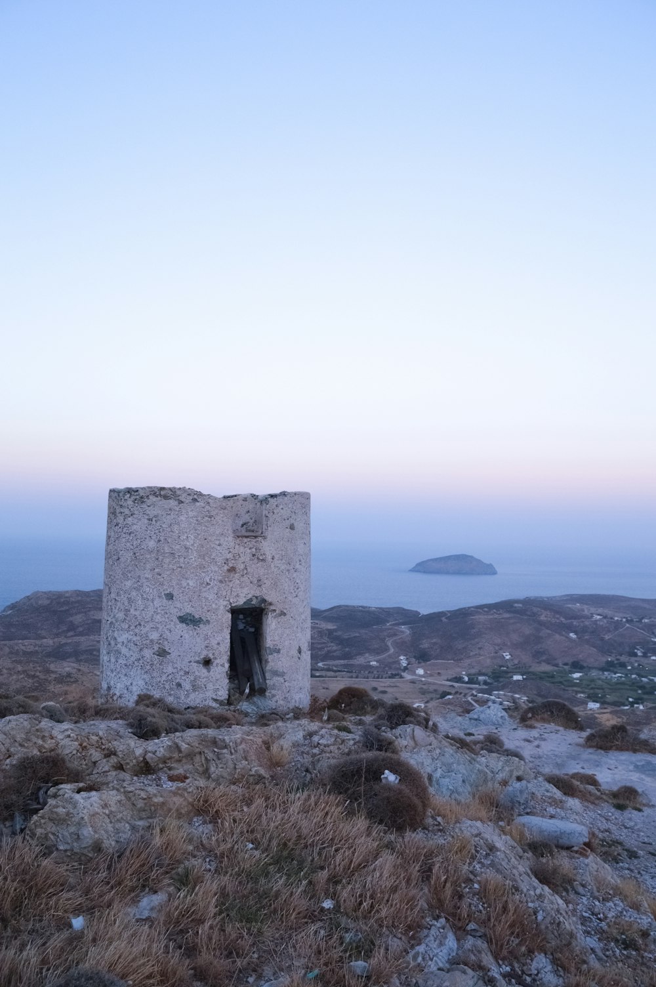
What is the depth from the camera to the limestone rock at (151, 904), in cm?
446.9
